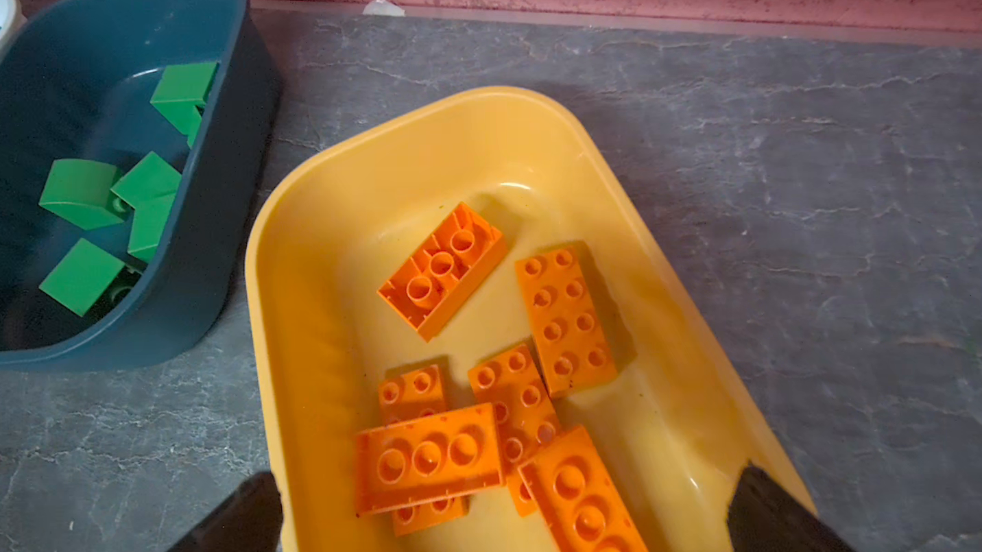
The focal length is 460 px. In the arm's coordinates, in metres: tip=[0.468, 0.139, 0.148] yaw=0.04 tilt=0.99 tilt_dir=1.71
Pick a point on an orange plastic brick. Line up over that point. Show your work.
Orange plastic brick: at (440, 276)
Where the gripper would land: (533, 509)
Gap right in the picture: about -0.042 m
Gap up in the picture: about 0.099 m
Picture right, in the arm's axes = (cos(yaw), sin(yaw)) = (cos(0.04), sin(0.04)) = (0.999, 0.040)
Picture up, in the arm's axes = (-sin(yaw), cos(yaw)) = (-0.040, 0.999)
Move = gap right * picture right + gap up * picture up = -0.042 * (0.999, 0.040) + 0.099 * (-0.040, 0.999) = (-0.046, 0.097) m
Target = tip + move = (0.468, 0.139) + (-0.046, 0.097) = (0.422, 0.236) m
Length of the move = sqrt((-0.046)^2 + 0.097^2) = 0.107 m
Lined up to begin with (within 0.02 m)? 0.107 >= 0.02, so no
